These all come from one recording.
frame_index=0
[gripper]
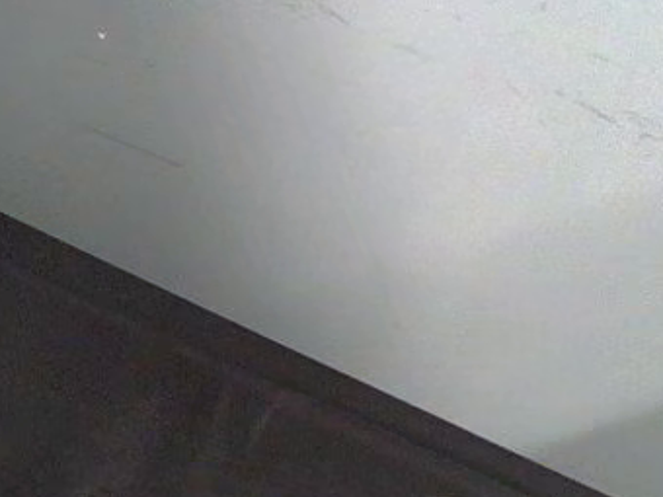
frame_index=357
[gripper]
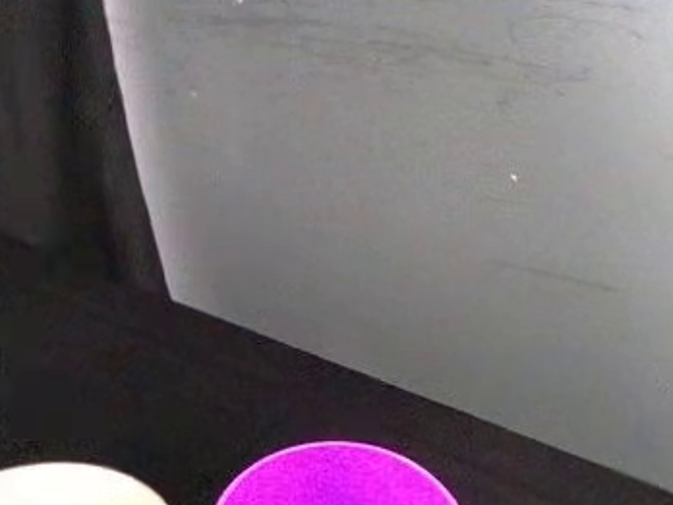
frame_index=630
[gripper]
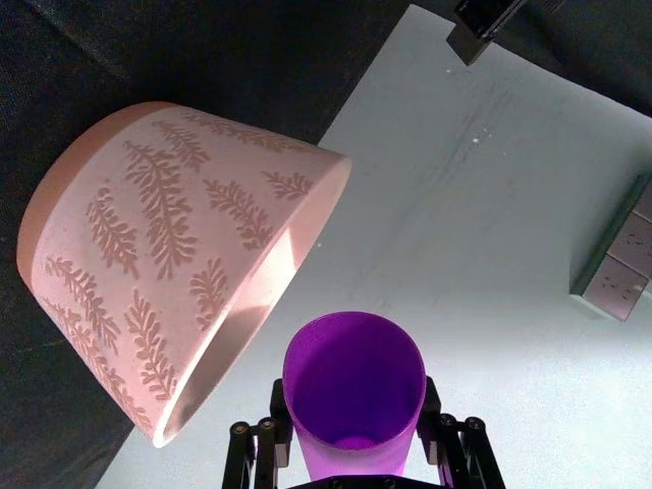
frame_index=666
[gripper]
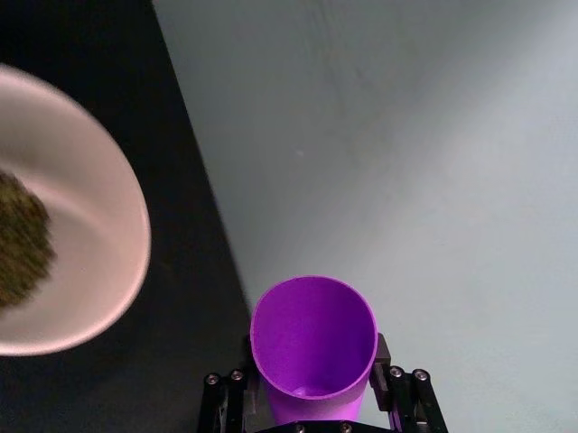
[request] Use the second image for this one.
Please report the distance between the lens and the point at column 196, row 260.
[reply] about 104.4cm
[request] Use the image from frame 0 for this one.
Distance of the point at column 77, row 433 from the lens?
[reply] about 30.7cm
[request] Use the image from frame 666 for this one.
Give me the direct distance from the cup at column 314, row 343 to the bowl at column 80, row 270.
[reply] about 15.3cm
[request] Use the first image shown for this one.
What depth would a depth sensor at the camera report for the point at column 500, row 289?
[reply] about 71.4cm
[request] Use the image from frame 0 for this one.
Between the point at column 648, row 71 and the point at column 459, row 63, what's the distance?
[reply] about 14.0cm
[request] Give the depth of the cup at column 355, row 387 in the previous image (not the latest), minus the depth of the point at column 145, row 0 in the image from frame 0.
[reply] -49.8cm
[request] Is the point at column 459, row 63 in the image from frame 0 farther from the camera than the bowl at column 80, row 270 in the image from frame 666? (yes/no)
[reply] yes
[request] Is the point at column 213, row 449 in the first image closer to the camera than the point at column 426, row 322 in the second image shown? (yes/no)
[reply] yes
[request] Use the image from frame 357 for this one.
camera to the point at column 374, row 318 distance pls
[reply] about 89.7cm
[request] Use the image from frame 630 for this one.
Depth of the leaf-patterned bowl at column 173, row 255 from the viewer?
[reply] about 11.2cm
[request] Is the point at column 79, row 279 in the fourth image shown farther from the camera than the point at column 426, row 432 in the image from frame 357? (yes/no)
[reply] no
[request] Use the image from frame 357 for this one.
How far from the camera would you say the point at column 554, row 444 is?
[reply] about 82.0cm
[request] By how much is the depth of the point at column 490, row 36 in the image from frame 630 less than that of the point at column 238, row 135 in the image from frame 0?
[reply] 51.7cm
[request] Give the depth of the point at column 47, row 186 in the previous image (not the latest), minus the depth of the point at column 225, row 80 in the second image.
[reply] -75.9cm
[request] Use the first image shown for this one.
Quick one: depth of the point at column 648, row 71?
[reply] about 62.7cm
